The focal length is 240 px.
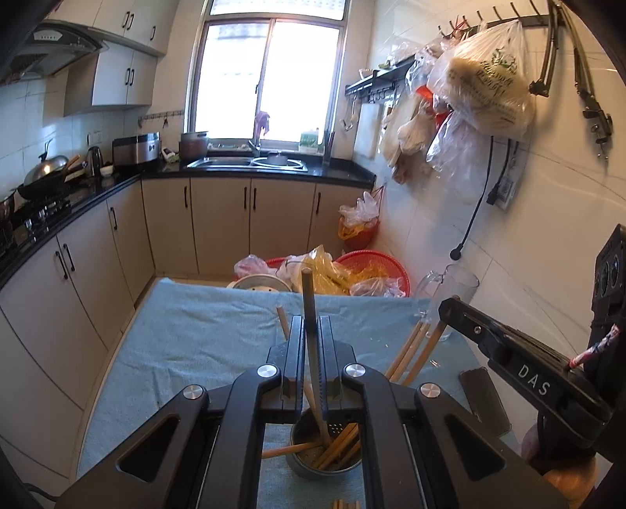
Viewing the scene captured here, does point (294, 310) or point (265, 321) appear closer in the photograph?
point (265, 321)

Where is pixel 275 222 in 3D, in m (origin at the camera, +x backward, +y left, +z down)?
(-1.405, 0.211, -0.229)

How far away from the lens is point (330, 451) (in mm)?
184

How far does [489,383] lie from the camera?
1.093ft

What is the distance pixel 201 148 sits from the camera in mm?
1443

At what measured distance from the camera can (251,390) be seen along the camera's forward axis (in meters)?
0.06

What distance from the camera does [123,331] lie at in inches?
41.21

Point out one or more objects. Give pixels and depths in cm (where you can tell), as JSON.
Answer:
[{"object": "blue cloth", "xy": [204, 340], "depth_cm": 37.3}, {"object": "dark-tipped chopstick", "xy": [308, 309]}, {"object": "metal holder", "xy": [308, 468], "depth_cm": 16.5}]

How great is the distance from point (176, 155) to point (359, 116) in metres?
1.36

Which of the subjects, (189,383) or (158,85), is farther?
(158,85)

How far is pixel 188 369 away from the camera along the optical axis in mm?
318

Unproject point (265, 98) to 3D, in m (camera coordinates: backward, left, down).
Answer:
(-1.530, 0.356, -1.253)

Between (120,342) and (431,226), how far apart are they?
163.4 centimetres

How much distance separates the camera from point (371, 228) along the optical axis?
122.8cm

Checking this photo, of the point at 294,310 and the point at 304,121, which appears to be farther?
the point at 304,121

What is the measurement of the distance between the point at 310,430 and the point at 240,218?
4.295 feet

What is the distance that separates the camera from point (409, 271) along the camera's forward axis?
0.93 metres

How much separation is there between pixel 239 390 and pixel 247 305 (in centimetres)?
42.2
